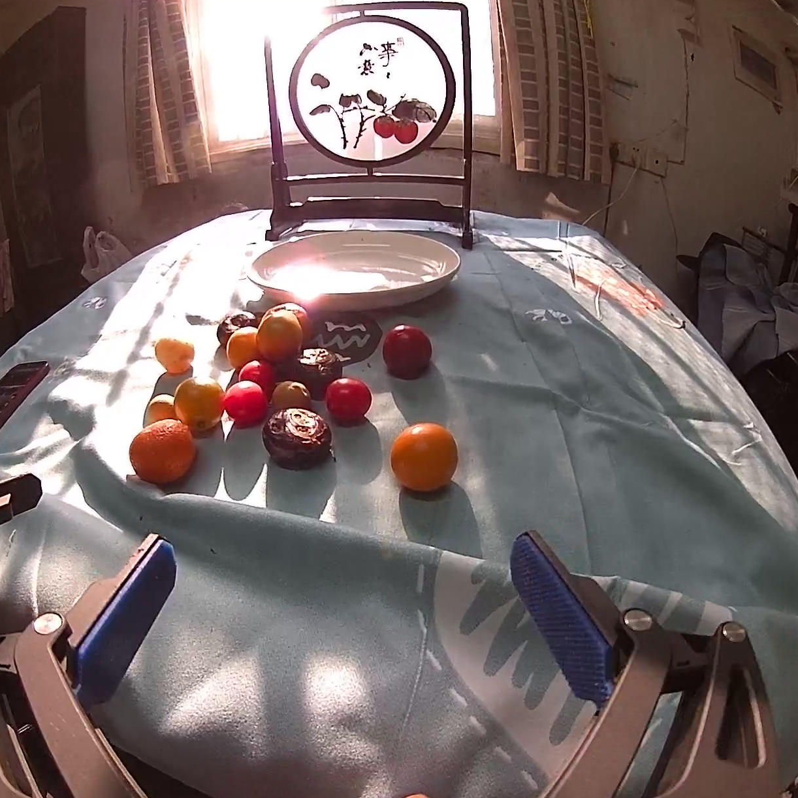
- closest to cam between the smooth orange at (x=200, y=398) and the blue cloth at (x=341, y=654)?
= blue cloth
- In the real world, how wide is the smaller orange fruit at (x=424, y=457) in centimetres? Digits only.
= 4
- closer to camera: the white plate or the phone at (x=18, y=383)?
= phone
